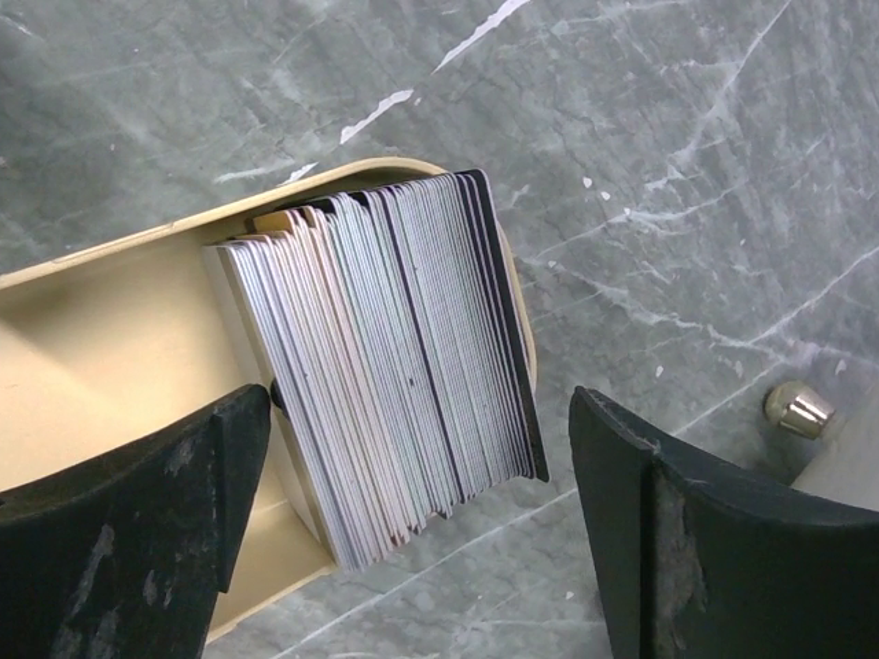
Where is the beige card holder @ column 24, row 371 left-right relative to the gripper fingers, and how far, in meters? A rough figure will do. Should be 0.11 m left.
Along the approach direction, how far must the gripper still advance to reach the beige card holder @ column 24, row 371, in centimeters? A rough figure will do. 1 cm along the approach axis.
